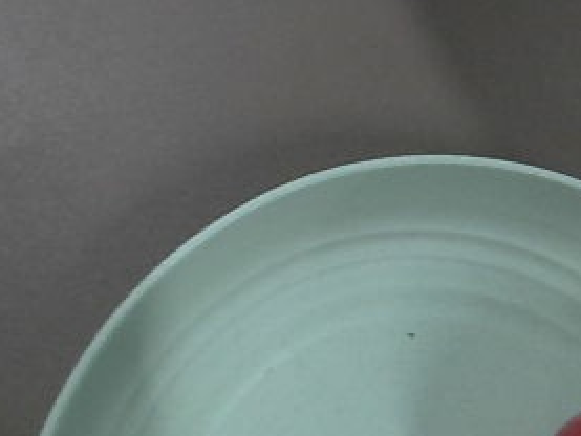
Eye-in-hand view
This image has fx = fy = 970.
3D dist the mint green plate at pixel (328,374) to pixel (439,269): 5 centimetres
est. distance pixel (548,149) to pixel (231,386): 13 centimetres
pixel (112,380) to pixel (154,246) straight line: 4 centimetres
